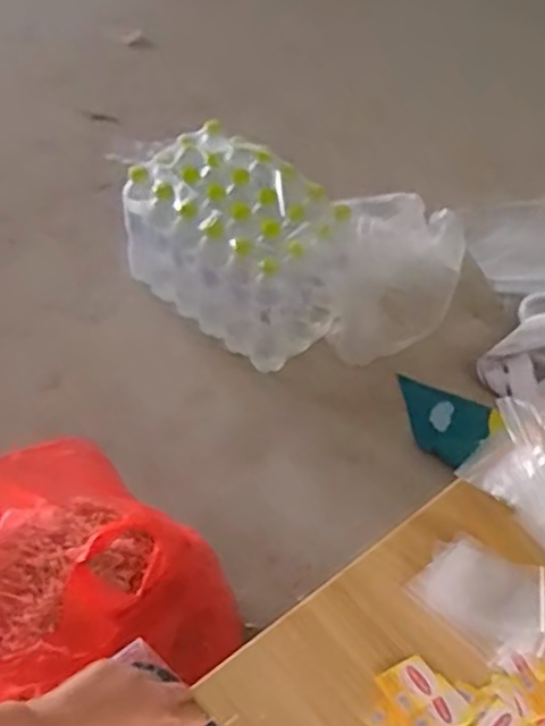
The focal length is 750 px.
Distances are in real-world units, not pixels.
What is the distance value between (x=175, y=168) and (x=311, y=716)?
1166mm

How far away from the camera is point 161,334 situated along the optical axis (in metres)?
1.493

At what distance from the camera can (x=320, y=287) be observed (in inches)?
56.05

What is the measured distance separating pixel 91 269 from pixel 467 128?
1.533 m

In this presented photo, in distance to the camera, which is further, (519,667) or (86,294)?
(86,294)

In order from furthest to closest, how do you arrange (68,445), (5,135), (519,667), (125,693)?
(5,135) → (68,445) → (519,667) → (125,693)

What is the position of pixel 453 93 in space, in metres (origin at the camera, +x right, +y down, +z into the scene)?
(0.618, -0.855, 2.725)

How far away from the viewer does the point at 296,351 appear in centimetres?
145.5

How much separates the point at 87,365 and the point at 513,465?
95.1 centimetres

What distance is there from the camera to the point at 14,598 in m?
0.945

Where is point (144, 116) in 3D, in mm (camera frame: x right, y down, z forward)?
(-303, -575, 2078)

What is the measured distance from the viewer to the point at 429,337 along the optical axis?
1.514 meters

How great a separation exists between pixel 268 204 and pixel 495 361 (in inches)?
20.60

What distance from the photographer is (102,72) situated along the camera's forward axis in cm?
214.0

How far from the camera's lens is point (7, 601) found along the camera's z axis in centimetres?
96.3

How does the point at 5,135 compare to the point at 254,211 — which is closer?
the point at 254,211

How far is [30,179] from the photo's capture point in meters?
1.894

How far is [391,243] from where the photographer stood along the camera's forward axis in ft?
4.788

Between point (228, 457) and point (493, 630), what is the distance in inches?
31.76

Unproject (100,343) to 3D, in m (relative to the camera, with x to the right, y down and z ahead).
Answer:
(-0.314, -0.021, 1.469)

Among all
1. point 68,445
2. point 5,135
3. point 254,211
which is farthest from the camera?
point 5,135

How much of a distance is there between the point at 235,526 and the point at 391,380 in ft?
1.459
